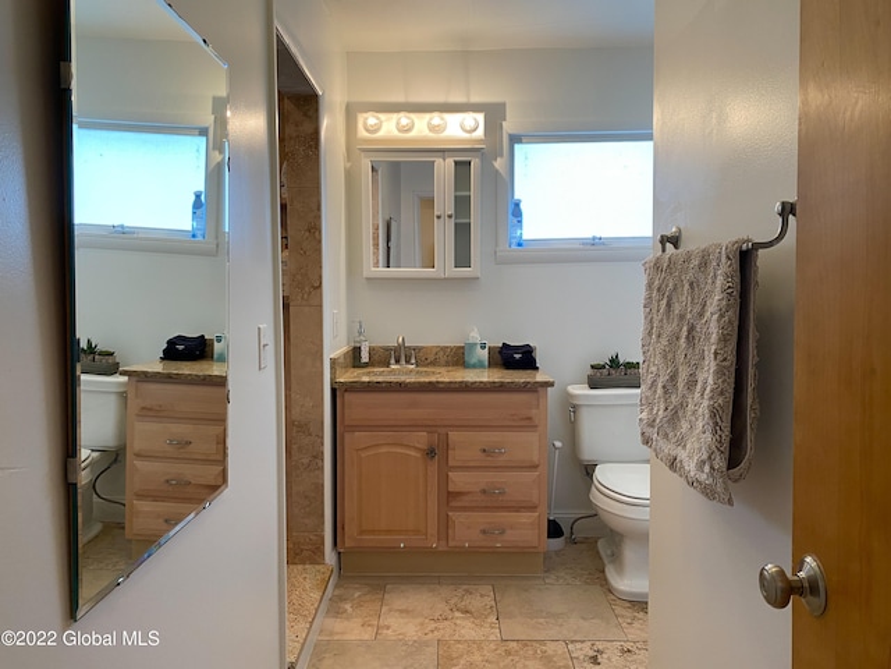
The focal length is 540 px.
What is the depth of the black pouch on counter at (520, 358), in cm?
271.1
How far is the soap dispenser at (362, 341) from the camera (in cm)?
277.3
